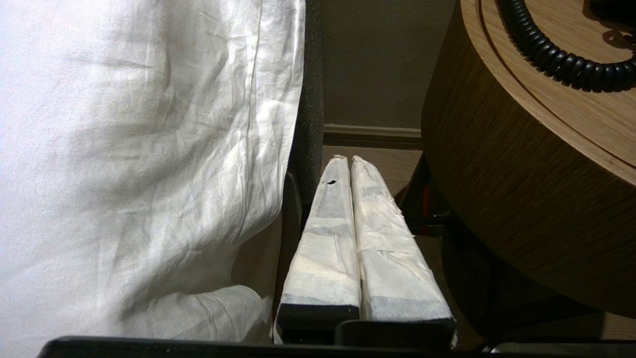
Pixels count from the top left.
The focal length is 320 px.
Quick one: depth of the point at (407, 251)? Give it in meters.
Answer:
The point at (407, 251) has a depth from the camera of 0.084 meters.
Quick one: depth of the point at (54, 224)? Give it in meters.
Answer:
The point at (54, 224) has a depth from the camera of 0.134 meters.
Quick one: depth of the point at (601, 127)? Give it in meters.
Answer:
The point at (601, 127) has a depth from the camera of 0.209 meters.
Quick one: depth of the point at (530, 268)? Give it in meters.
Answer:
The point at (530, 268) has a depth from the camera of 0.294 meters.
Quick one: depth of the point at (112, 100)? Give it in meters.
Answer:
The point at (112, 100) has a depth from the camera of 0.153 meters.
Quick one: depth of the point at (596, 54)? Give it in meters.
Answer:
The point at (596, 54) has a depth from the camera of 0.241 meters.
